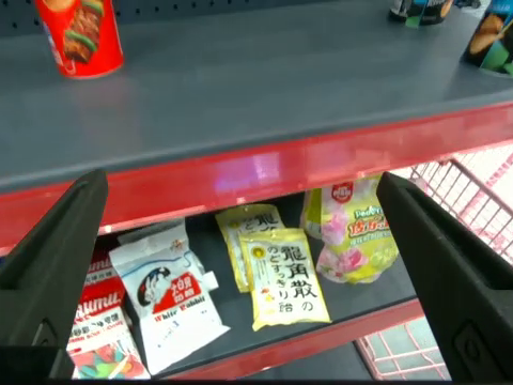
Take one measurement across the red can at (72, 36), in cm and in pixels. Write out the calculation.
Actual span: about 6.3 cm
Edge pixels: (49, 42), (115, 28)
Span in pixels = sqrt((115 - 49)^2 + (42 - 28)^2) = 67 px
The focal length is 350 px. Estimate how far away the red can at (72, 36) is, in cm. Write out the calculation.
Distance = focal length * actual span / span in pixels = 350 * 6.3 / 67 = 32.9 cm
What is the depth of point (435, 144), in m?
0.299
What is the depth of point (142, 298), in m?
0.585
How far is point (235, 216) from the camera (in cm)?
74.6
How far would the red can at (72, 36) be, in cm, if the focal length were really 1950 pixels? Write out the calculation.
Distance = focal length * actual span / span in pixels = 1950 * 6.3 / 67 = 183.4 cm
